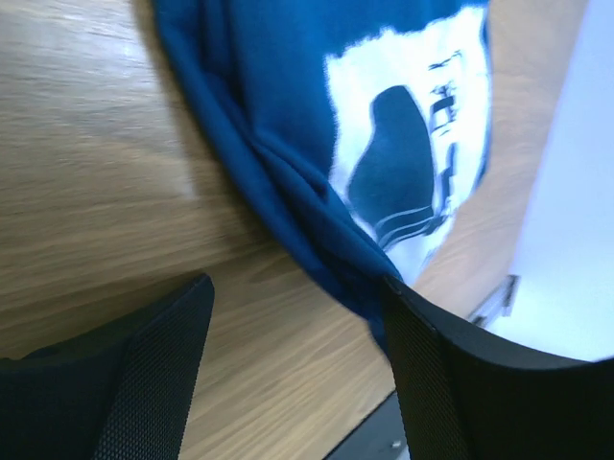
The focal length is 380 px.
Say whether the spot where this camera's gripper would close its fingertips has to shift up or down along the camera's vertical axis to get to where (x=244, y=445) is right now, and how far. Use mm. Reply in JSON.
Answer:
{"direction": "down", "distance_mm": 98}

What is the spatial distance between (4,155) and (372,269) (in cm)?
11.8

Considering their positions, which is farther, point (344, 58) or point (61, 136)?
point (344, 58)

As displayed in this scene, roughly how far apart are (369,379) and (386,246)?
183 mm

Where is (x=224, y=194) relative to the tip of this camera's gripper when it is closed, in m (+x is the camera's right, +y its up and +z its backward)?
(-0.027, 0.034, 0.003)

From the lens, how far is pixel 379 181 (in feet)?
0.541

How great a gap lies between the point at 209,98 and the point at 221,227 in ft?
0.166

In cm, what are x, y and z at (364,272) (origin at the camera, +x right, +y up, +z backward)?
(2.1, -1.5, -14.8)

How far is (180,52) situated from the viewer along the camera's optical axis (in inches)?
4.41

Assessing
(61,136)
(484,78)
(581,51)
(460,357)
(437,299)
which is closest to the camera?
(460,357)

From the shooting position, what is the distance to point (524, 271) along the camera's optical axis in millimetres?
744

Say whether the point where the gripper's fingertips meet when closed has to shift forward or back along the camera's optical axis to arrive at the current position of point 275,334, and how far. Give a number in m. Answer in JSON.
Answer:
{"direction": "forward", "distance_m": 0.049}

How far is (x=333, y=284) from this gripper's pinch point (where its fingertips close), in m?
0.019

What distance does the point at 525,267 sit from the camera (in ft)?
2.431

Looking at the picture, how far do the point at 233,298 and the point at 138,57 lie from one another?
0.329 ft

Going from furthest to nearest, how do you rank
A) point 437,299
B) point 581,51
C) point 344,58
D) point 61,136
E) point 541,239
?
1. point 541,239
2. point 581,51
3. point 437,299
4. point 344,58
5. point 61,136

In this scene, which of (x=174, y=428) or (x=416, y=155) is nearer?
(x=174, y=428)

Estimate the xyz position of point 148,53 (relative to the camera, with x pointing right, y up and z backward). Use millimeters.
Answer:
(-48, 54, -110)

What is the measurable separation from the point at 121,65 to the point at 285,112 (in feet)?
0.163

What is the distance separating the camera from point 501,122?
401 mm

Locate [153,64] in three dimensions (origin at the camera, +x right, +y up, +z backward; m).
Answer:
(-0.047, 0.051, -0.112)

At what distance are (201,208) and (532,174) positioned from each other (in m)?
0.637

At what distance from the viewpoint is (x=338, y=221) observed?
0.137m

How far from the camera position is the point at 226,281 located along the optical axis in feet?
0.526

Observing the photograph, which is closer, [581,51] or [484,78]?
[484,78]

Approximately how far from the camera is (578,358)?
0.721 m

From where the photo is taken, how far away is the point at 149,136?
117 mm
